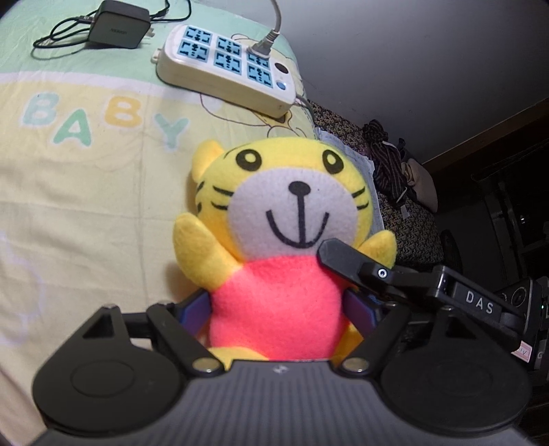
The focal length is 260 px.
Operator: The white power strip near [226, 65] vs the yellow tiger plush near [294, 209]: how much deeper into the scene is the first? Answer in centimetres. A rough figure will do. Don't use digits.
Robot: Nine centimetres
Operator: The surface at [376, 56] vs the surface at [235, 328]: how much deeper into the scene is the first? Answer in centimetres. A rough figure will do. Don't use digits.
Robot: Thirty-six centimetres
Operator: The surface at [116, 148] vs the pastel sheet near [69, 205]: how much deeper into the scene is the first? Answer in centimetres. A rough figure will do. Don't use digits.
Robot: Three centimetres
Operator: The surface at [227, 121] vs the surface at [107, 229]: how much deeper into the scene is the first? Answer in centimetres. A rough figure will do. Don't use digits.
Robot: Ten centimetres
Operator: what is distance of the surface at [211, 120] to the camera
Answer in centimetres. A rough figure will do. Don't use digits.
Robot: Twenty-three centimetres
